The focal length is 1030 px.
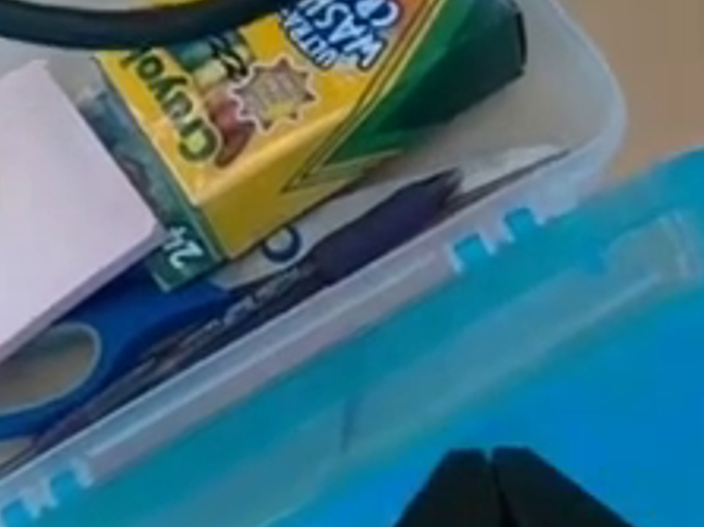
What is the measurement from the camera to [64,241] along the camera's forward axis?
265mm

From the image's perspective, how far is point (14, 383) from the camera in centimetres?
27.6

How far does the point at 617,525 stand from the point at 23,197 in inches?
8.75

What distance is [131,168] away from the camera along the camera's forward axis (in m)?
0.273

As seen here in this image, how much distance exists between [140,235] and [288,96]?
1.99 inches

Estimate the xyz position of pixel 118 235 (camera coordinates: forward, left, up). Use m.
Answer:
(0.263, 0.058, 0.007)

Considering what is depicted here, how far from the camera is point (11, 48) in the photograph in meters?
0.324

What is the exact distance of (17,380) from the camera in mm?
276

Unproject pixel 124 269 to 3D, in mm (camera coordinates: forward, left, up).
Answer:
(267, 58, -2)

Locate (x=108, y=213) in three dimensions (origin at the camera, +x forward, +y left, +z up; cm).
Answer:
(26.6, 6.1, 1.2)

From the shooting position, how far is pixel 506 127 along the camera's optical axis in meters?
0.285

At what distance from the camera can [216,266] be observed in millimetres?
268

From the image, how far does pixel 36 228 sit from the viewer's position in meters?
0.269

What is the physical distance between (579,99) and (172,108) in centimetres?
10.8

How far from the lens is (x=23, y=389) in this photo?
0.900 ft
